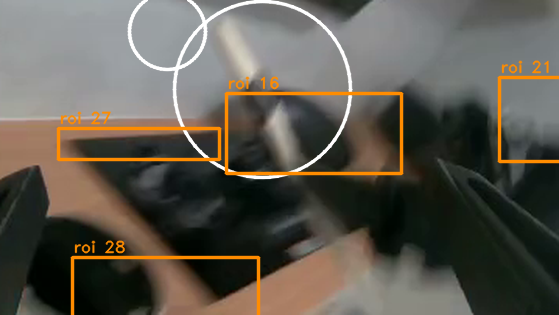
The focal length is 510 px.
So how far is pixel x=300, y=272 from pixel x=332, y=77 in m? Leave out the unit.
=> 0.829
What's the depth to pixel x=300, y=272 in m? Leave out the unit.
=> 0.936
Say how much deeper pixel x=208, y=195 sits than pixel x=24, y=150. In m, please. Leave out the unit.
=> 0.223
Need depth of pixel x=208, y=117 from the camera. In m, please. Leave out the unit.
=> 1.225
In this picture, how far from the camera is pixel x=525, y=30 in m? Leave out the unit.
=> 2.014
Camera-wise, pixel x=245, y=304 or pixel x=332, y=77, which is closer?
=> pixel x=245, y=304
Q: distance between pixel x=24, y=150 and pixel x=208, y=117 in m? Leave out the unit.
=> 0.540
